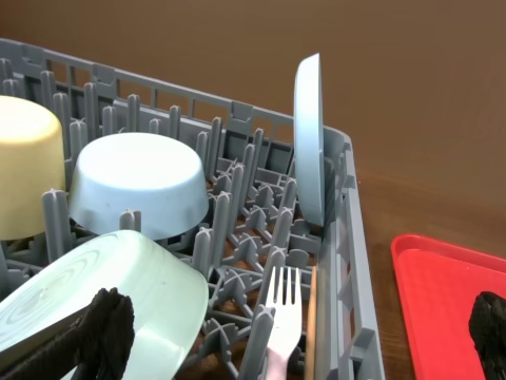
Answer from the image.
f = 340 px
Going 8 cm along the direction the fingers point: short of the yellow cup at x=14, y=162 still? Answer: yep
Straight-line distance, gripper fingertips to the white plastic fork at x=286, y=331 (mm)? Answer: Approximately 132 mm.
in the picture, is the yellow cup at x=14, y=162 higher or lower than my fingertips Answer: Higher.
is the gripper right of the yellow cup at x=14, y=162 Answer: yep
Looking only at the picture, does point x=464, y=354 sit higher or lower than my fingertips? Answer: Lower.
